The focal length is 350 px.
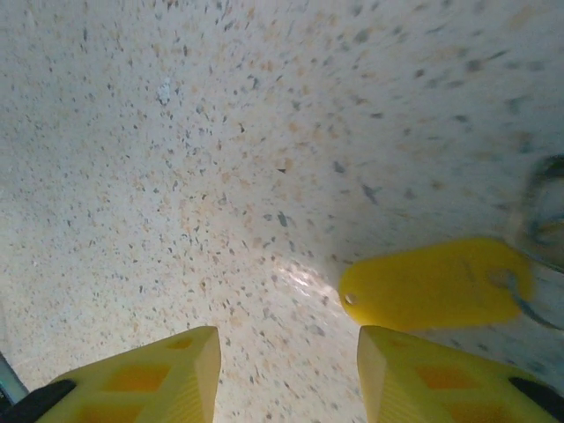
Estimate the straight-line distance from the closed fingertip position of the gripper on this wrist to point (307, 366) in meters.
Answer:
0.03

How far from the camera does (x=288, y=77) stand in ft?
0.34

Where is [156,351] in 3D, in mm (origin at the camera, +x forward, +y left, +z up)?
(75, 28, -30)

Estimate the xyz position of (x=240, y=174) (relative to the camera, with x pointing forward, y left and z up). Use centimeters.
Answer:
(12.2, 1.5, 1.4)

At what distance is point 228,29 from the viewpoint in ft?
0.38

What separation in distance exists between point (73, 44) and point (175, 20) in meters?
0.08

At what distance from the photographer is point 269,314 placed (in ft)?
0.41

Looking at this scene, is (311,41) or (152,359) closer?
(152,359)

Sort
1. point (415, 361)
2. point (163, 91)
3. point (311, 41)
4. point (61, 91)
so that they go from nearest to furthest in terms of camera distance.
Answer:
point (415, 361) < point (311, 41) < point (163, 91) < point (61, 91)

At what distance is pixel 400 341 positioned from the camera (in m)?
0.08

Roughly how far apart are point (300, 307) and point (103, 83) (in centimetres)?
13.7

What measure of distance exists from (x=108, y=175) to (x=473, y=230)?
0.16 metres

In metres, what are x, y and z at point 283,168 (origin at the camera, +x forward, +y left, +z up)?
(0.111, 0.000, 0.015)

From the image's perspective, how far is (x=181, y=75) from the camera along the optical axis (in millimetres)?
131

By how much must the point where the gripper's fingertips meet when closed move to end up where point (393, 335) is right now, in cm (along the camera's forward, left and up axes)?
(-1.1, -2.5, 0.6)

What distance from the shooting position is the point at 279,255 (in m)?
0.12

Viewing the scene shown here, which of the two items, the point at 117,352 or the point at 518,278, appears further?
the point at 117,352

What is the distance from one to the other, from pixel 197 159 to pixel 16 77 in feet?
0.55

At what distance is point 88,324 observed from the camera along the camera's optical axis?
212 mm

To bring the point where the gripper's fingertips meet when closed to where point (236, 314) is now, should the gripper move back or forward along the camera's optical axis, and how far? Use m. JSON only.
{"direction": "forward", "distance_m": 0.042}

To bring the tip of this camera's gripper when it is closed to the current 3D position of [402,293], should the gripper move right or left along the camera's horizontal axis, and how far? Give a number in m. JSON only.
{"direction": "right", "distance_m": 0.031}

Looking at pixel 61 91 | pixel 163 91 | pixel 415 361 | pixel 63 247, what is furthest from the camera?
pixel 63 247

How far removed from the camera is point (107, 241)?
0.18 metres

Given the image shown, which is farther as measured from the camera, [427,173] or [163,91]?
[163,91]

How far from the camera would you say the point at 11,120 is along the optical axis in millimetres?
226

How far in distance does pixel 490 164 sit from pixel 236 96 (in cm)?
8.0

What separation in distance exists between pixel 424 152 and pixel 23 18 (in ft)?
0.76
